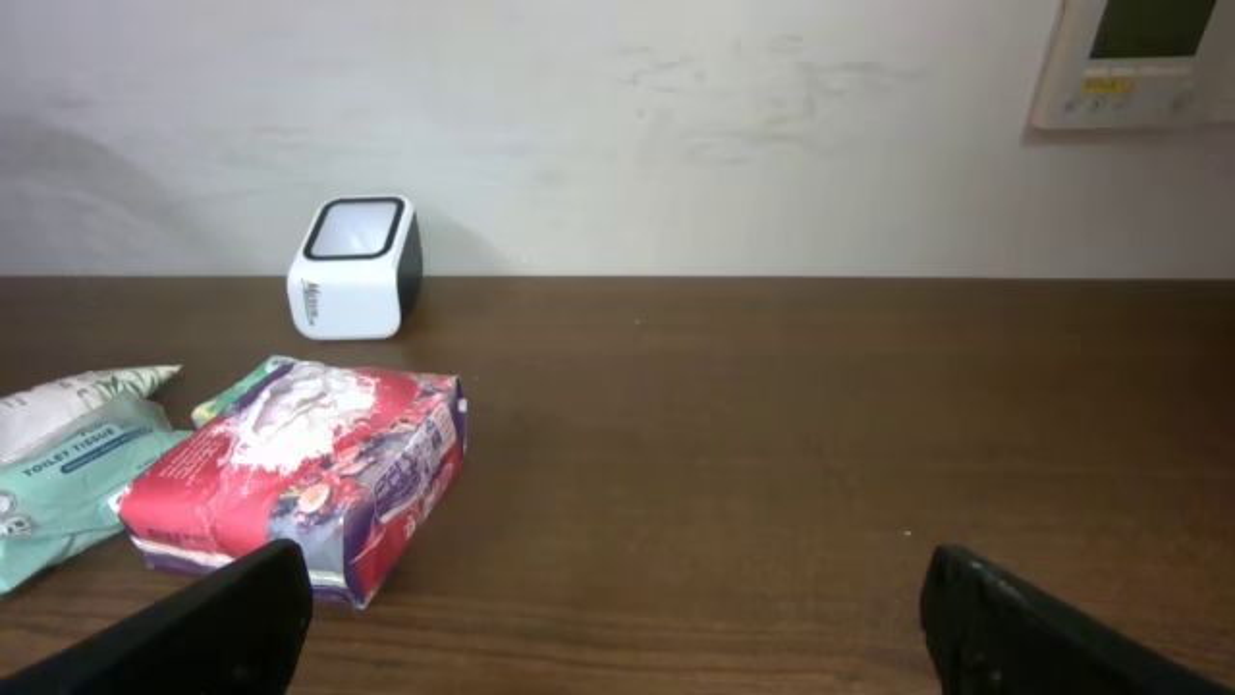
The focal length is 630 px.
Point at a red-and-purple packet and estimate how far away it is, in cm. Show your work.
Pixel: (323, 462)
Opposite edges: (176, 446), (439, 498)
Apparent span = √((439 − 176)² + (498 − 446)²) = 268 px
Actual span ≈ 13.0 cm
Depth = focal length × actual span ÷ apparent span = 630 × 13.0 ÷ 268 = 30.6 cm
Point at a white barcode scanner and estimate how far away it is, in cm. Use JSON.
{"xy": [357, 267], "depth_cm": 50.3}
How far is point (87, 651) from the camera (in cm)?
6.2
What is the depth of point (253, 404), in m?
0.330
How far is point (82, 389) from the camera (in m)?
0.398
